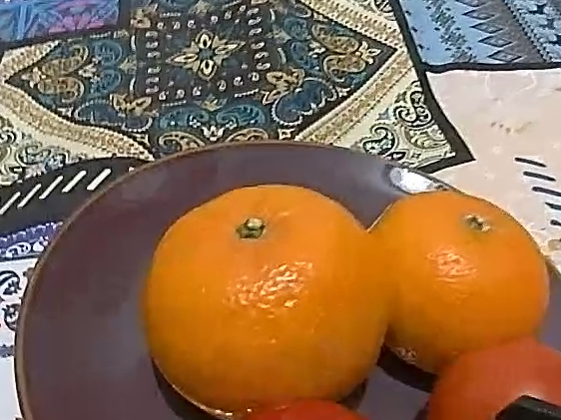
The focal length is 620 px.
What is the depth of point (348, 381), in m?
0.16
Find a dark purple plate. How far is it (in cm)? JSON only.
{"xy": [84, 369], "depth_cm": 16.7}
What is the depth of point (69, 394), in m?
0.16
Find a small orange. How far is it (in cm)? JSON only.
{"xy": [267, 288], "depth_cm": 14.7}
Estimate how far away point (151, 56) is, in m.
0.30
